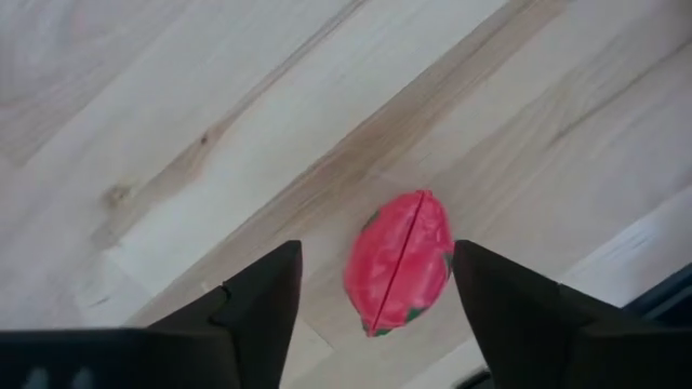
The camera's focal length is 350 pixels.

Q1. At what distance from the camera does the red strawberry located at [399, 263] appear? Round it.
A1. 6in

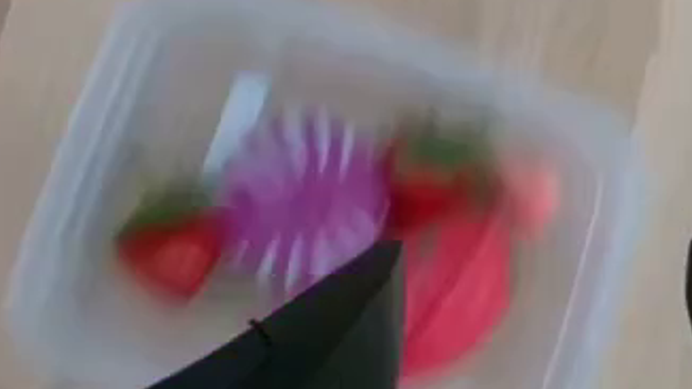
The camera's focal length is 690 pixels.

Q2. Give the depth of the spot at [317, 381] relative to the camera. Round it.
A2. 3in

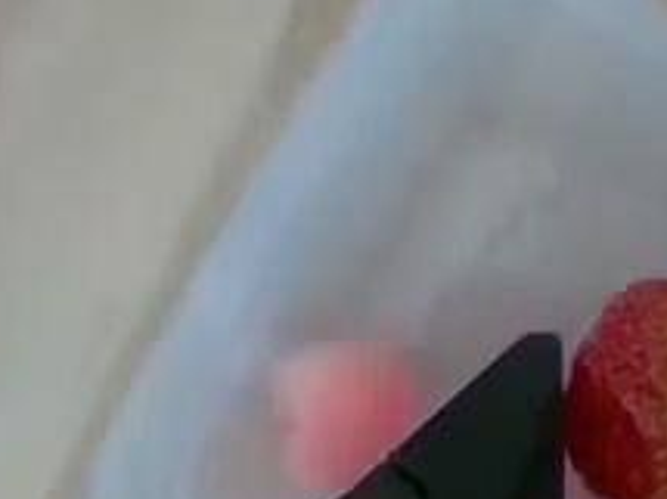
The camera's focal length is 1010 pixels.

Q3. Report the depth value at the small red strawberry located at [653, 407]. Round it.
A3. 4in

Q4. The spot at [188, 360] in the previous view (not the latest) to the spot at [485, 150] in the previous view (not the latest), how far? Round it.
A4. 5in

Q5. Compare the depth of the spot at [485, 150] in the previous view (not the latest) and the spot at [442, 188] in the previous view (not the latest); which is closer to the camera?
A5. The spot at [442, 188] in the previous view (not the latest)

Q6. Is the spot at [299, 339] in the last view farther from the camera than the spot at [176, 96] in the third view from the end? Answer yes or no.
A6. Yes

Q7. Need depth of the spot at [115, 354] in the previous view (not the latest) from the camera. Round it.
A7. 10in

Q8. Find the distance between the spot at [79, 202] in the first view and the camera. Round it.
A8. 7in

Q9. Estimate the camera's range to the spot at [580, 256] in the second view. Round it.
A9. 11in

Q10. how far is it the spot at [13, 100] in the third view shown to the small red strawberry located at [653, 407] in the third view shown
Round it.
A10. 7in

